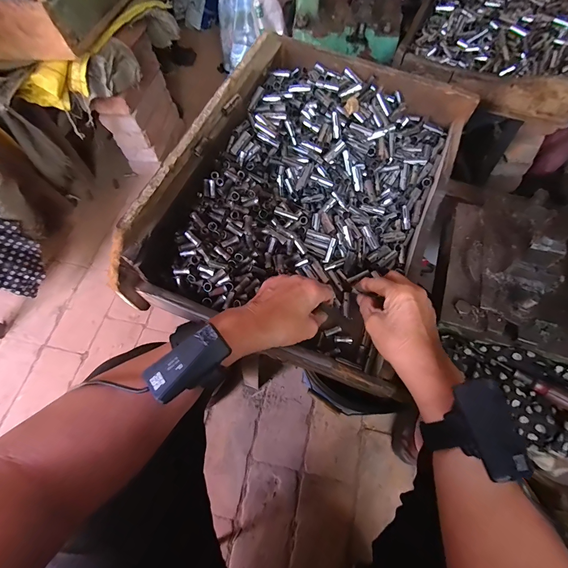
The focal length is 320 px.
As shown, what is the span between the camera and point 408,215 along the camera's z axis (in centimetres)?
48.8

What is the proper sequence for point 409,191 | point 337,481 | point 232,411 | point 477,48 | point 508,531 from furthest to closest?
point 232,411, point 337,481, point 477,48, point 409,191, point 508,531

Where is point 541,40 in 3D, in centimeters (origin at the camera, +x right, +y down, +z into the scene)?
(46.8, -44.2, 57.4)

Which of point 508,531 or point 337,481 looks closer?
point 508,531

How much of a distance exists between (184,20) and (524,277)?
180.5cm

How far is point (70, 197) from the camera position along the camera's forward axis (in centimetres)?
103.4

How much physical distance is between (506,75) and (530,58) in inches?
2.27

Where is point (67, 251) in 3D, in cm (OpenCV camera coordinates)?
(-65.8, -9.9, 96.1)

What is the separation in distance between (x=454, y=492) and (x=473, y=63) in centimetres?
66.2

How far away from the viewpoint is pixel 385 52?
655mm

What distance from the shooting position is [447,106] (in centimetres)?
52.3

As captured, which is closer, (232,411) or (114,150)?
(232,411)

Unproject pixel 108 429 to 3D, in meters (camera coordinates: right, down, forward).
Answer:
(-0.138, 0.114, 0.248)

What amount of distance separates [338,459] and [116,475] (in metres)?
0.557

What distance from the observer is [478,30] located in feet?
1.961

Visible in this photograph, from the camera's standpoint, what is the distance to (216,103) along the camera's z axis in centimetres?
44.5

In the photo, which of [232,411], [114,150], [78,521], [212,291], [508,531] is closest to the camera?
[508,531]

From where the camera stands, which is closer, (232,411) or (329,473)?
(329,473)

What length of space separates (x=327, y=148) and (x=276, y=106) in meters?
0.101

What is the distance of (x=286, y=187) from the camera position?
1.628 feet

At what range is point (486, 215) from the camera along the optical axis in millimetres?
459

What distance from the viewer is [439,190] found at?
0.466 metres

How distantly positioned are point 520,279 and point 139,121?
3.298 ft
